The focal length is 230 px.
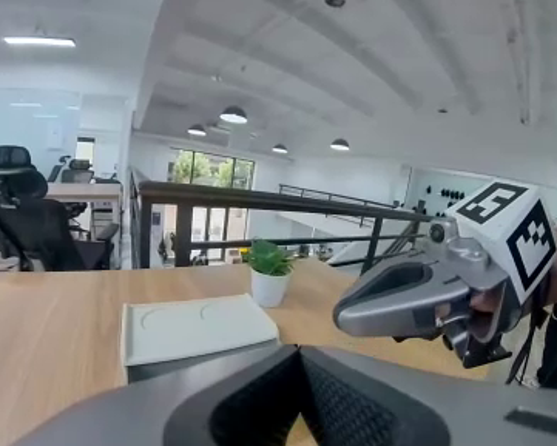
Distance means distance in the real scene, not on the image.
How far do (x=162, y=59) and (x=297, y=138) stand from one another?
4.647m

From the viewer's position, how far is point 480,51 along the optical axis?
7.704 feet

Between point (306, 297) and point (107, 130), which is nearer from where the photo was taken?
point (306, 297)

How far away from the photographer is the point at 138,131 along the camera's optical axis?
557.9 cm

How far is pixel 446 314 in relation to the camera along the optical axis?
14.3cm

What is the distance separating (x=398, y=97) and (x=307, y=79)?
2.105 m

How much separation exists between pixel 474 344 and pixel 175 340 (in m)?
0.386

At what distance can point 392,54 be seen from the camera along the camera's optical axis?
3317 millimetres

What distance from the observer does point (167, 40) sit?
67.67 inches

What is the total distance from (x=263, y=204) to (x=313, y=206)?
0.310 meters

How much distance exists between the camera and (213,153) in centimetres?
622.7

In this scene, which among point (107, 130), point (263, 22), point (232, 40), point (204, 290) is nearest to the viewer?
point (204, 290)

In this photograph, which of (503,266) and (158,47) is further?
(158,47)

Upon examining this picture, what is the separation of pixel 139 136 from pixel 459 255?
710.6cm

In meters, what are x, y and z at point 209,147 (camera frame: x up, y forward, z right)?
(2.086, 6.229, -1.923)

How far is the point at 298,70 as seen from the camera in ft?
14.197

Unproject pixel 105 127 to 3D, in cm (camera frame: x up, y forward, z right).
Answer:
(196.5, 407.3, -353.7)

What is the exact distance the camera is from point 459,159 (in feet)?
14.730

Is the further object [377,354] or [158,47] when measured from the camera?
[158,47]

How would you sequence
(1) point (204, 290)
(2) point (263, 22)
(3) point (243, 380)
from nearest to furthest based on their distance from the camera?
(3) point (243, 380) < (1) point (204, 290) < (2) point (263, 22)

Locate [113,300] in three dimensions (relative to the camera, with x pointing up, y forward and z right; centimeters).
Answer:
(-18.5, 50.3, -41.2)

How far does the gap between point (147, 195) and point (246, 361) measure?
2.819ft

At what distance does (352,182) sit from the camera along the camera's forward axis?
19.447 ft
